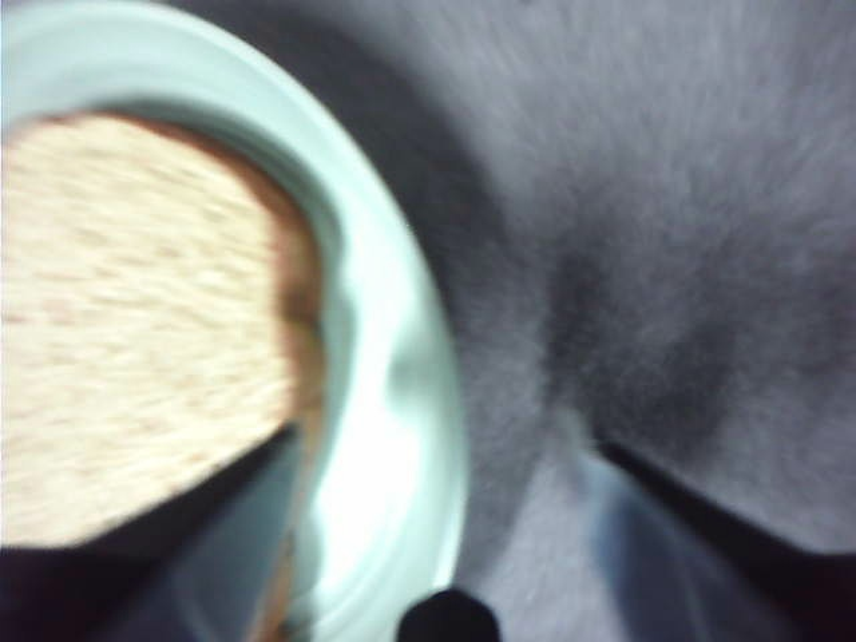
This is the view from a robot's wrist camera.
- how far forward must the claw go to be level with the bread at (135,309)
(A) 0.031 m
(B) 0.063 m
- A
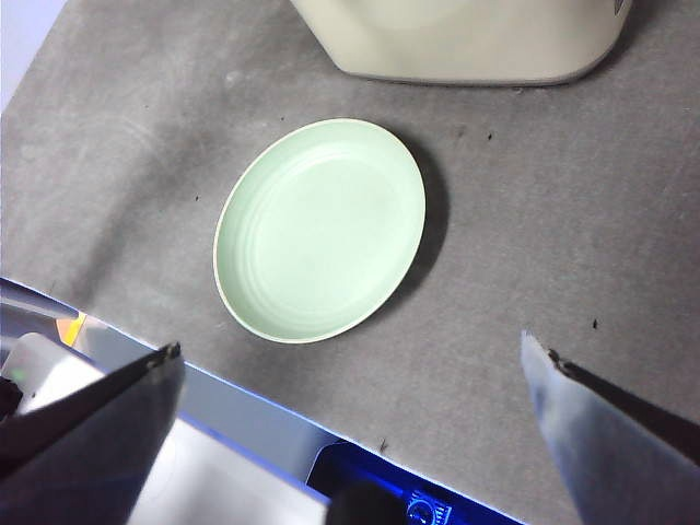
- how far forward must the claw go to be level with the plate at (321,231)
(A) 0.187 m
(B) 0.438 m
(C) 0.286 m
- C
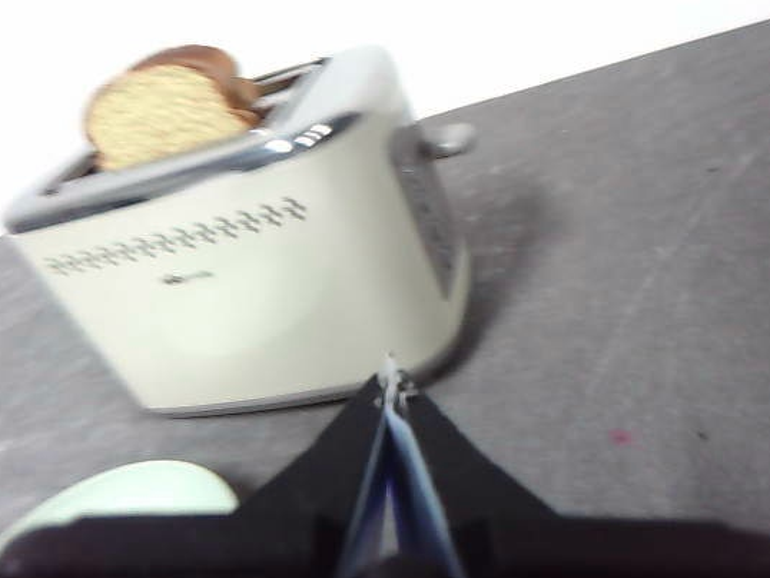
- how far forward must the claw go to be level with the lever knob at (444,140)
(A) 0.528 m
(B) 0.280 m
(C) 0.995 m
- B
